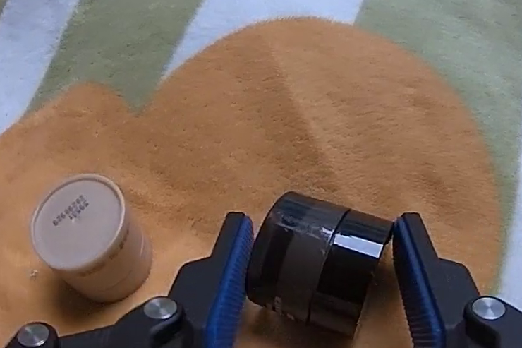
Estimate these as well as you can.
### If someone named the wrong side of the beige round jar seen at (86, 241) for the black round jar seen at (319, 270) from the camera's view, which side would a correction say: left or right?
right

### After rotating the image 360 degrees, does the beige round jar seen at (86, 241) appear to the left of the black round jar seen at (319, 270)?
yes

